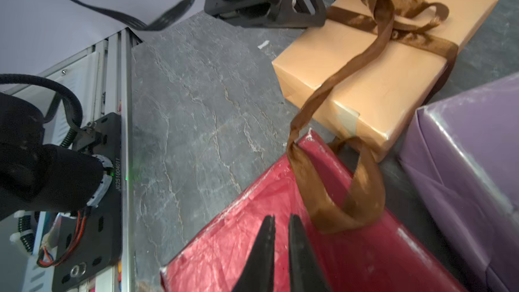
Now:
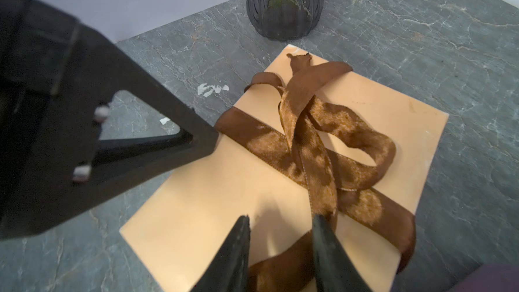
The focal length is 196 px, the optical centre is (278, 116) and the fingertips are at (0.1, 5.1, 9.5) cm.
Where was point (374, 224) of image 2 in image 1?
[428, 47]
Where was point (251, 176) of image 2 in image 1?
[350, 36]
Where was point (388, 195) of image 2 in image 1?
[439, 37]
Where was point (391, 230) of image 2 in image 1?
[441, 50]
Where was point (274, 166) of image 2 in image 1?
[363, 29]
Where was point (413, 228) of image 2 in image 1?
[456, 51]
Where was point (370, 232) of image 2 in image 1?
[425, 50]
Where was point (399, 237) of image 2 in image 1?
[446, 53]
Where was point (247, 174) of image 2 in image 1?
[348, 36]
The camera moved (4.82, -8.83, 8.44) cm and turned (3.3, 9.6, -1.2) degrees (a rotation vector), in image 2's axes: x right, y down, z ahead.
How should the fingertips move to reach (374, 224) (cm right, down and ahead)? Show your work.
Match in image 1: (428, 47)
Lens distortion: small, but non-square pixels can throw off triangulation
Depth ≈ 9.4 cm
Right of the camera ≈ 4.6 cm
Down from the camera ≈ 4.8 cm
Offset = (right, down, depth) - fingertips = (4.6, 4.8, 9.4) - (0.1, 5.1, 9.5) = (4.5, -0.3, -0.1) cm
Between the fingers? maybe
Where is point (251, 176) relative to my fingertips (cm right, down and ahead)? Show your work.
Match in image 1: (350, 36)
Lens distortion: small, but non-square pixels can throw off triangulation
Depth ≈ 11.0 cm
Right of the camera ≈ -1.5 cm
Down from the camera ≈ 3.1 cm
Offset = (right, down, depth) - fingertips = (-1.5, 3.1, 11.0) - (0.1, 5.1, 9.5) = (-1.6, -2.0, 1.5) cm
Between the fingers? no
